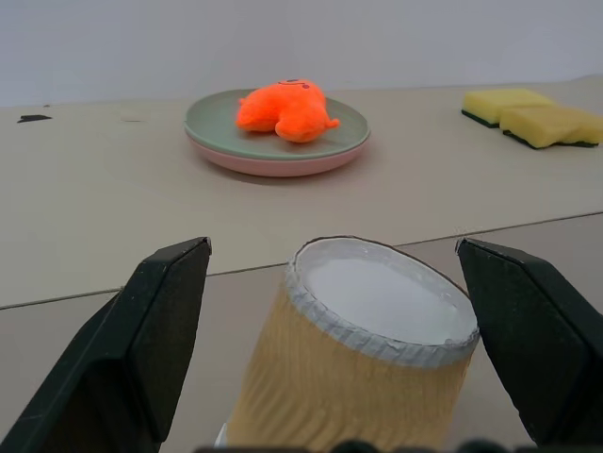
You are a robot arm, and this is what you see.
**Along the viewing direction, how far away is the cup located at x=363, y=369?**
About 8.8 cm.

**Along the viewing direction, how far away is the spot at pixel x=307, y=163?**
About 31.8 cm.

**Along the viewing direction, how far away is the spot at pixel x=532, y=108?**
About 47.6 cm.

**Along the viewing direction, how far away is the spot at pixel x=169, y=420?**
About 7.2 cm.

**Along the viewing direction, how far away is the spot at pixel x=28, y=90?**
About 48.4 cm.

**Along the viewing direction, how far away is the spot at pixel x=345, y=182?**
About 33.8 cm.

